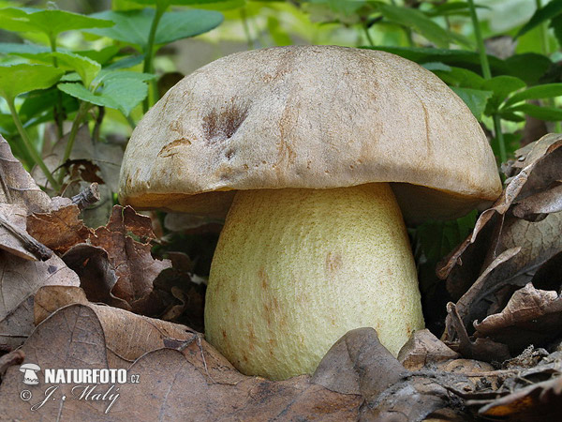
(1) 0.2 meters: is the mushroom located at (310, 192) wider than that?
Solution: nope
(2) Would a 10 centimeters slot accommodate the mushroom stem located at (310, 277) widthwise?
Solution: yep
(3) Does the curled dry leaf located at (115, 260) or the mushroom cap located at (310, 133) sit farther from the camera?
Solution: curled dry leaf
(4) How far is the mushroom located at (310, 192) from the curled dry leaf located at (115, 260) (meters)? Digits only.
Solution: 0.060
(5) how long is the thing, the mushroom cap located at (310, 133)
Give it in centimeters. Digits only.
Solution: 9.2
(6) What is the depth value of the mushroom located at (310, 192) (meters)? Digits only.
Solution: 0.243
